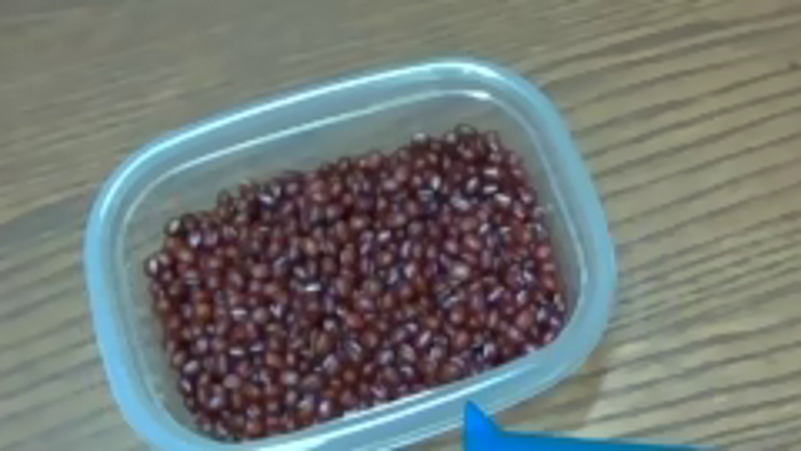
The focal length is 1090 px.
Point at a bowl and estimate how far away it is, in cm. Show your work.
Location: (362, 111)
Edges: (101, 343), (596, 194)
Apparent span = sqrt((596 - 101)^2 + (343 - 194)^2) = 517 px
Physical span ≈ 16.0 cm
Distance from the camera = focal length * physical span / apparent span = 1090 * 16.0 / 517 = 33.7 cm
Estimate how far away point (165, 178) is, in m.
0.350
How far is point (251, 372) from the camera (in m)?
0.355
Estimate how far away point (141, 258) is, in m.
0.358
